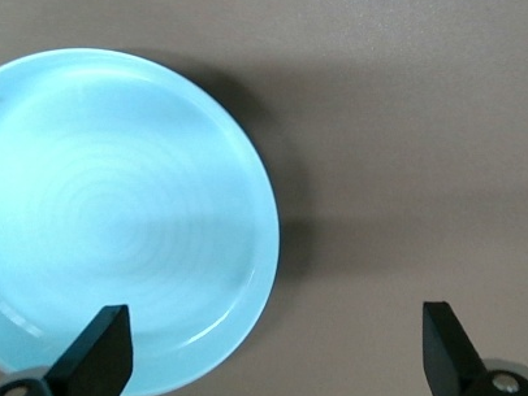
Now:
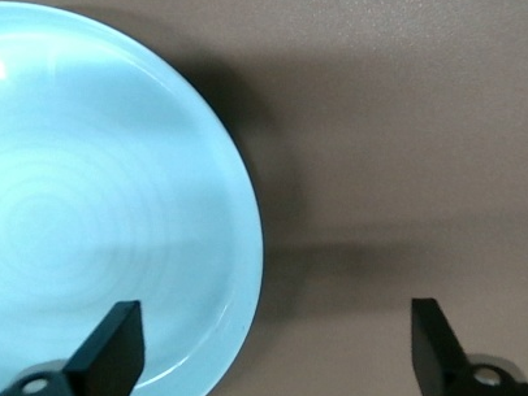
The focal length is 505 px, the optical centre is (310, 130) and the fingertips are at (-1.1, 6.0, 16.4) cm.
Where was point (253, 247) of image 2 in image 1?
[270, 225]
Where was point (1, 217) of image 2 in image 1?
[67, 201]
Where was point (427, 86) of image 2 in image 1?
[423, 86]
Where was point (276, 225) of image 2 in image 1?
[288, 206]
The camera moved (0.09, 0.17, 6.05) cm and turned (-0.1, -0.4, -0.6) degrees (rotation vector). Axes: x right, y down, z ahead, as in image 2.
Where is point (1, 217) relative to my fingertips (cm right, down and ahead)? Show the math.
Same point in image 1: (67, 201)
Lens distortion: small
With the camera's turn undone = (67, 201) rotated by (0.1, 0.4, 0.6) degrees = (71, 197)
Shift in x = 71 - 1 = 70 px
Pixels from centre = 71 - 310 = -239 px
Depth = (focal length * move right - pixels from centre * move ahead) / shift = (505 * 0.09 - (-239) * 6.05) / 70 = (45.45 - (-1445.95)) / 70 = 1491.4 / 70 = 21.3 cm
Right of the camera = (x - centre x) * depth / focal length = (1 - 310) * 21.3 / 505 = -13.0 cm
Down from the camera = (y - centre y) * depth / focal length = (217 - 130) * 21.3 / 505 = 3.7 cm
From the fingertips = (right, down, depth) - fingertips = (-13.0, 3.7, 21.3) - (-1.1, 6.0, 16.4) = (-11.9, -2.3, 4.9) cm
Between the fingers? no
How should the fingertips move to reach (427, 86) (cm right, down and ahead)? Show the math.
Same point in image 1: (423, 86)
Lens distortion: small
With the camera's turn undone = (423, 86) rotated by (0.1, 0.4, 0.6) degrees = (427, 86)
Shift in x = 427 - 427 = 0 px, too small to triangulate
Depth by eye: about 19.4 cm
Right of the camera = (x - centre x) * depth / focal length = (427 - 310) * 19.4 / 505 = 4.5 cm
Down from the camera = (y - centre y) * depth / focal length = (86 - 130) * 19.4 / 505 = -1.7 cm
From the fingertips = (right, down, depth) - fingertips = (4.5, -1.7, 19.4) - (-1.1, 6.0, 16.4) = (5.6, -7.7, 3.0) cm
Between the fingers? no
